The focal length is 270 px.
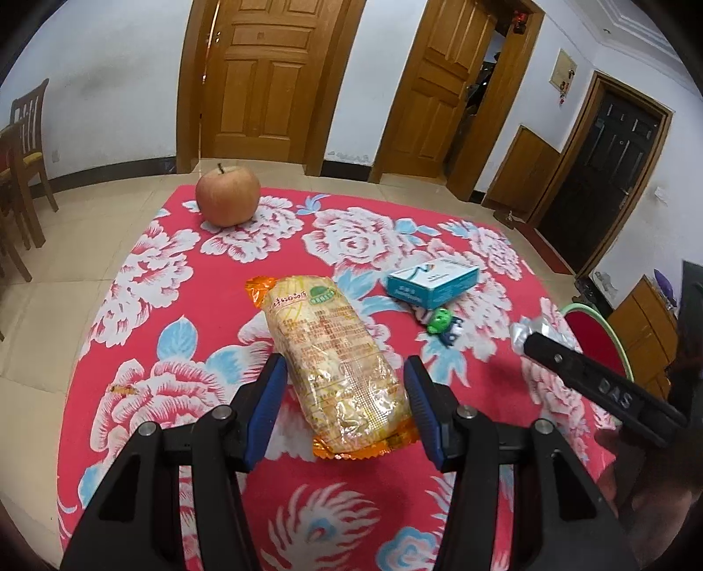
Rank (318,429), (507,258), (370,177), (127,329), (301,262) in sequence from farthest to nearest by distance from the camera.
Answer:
(370,177), (507,258), (301,262), (127,329), (318,429)

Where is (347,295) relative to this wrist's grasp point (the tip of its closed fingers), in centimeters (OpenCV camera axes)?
(-0.1, -3.0, 10.6)

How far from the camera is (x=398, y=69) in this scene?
4.058 feet

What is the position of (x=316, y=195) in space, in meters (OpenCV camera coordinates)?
(-0.044, -0.131, 0.356)

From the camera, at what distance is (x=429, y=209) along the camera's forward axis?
1.791 m

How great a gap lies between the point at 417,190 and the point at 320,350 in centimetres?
212.6

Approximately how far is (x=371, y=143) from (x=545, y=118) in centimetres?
169.4

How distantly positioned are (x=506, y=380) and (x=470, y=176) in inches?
89.80

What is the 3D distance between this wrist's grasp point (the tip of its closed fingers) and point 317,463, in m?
0.068

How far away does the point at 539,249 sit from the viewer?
1983mm

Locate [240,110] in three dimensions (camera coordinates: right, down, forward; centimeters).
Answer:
(-72.8, -122.0, 142.6)

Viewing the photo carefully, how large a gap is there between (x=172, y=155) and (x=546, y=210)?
3.404 m

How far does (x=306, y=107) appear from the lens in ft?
4.903

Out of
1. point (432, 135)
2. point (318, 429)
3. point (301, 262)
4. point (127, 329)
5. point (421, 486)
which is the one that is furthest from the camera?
point (432, 135)

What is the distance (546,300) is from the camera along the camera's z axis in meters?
0.329

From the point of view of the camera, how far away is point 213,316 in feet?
0.614

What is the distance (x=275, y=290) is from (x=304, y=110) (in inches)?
72.93

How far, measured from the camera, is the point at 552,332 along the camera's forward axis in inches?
6.48

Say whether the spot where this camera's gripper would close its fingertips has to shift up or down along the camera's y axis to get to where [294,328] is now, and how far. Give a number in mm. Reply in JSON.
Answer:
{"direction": "up", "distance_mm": 18}

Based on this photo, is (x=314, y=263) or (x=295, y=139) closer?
(x=314, y=263)

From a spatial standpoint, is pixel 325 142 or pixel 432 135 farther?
pixel 432 135

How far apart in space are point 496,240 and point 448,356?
0.991 ft

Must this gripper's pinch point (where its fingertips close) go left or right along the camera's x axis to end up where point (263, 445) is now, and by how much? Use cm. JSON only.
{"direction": "left", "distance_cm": 2.7}

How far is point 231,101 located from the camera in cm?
136.1

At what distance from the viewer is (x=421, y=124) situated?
1859 millimetres

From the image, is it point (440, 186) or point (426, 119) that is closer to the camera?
point (426, 119)

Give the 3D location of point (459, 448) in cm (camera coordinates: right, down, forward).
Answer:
(3.1, 4.5, 6.2)
